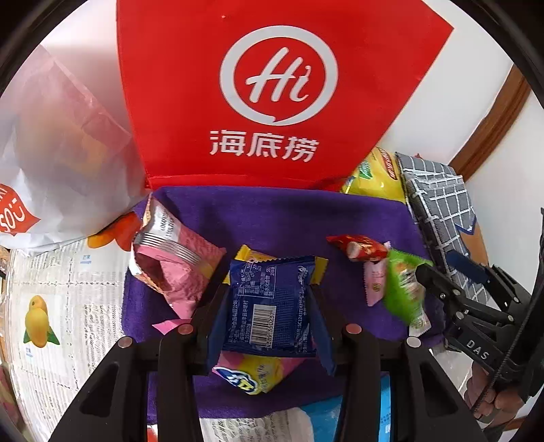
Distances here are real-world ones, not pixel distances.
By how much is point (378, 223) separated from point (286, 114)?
193 mm

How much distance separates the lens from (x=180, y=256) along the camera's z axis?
13.2cm

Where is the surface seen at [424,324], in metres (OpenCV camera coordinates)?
(0.198, 0.111, 0.192)

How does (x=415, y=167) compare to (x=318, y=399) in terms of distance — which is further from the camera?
(x=415, y=167)

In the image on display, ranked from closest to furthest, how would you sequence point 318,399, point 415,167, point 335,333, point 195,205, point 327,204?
point 335,333 < point 318,399 < point 195,205 < point 327,204 < point 415,167

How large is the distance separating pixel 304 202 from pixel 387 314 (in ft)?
0.550

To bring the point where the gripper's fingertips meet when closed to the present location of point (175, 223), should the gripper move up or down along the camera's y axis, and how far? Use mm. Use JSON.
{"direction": "up", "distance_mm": 44}

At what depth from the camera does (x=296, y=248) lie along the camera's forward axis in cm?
22.7

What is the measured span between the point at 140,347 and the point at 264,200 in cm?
18.2

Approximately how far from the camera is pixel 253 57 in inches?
3.83

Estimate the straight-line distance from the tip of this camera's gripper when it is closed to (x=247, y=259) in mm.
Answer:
76

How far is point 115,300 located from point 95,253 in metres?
0.062

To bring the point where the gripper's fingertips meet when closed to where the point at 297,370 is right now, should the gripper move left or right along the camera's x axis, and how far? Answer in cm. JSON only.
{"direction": "right", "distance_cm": 2.6}

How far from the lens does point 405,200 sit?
28.8 cm

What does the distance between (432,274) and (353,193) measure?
0.152m

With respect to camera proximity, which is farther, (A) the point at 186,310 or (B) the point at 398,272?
(B) the point at 398,272

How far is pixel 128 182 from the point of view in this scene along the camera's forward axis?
18.3 cm

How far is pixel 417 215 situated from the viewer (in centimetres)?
26.5

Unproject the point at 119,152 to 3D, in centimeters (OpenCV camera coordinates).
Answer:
(-14.9, -8.4, 15.8)

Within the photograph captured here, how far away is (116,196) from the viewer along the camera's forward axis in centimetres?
17.4

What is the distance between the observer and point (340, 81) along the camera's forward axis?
0.116 metres

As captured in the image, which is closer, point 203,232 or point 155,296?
point 155,296

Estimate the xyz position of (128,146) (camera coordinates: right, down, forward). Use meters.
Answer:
(-0.149, -0.096, 0.171)

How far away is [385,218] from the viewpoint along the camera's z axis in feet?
0.840

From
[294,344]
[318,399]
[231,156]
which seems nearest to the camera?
[294,344]

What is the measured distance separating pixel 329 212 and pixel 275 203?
0.228 ft

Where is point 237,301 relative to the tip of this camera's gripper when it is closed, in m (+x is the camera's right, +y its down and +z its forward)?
(-0.016, -0.001, -0.026)
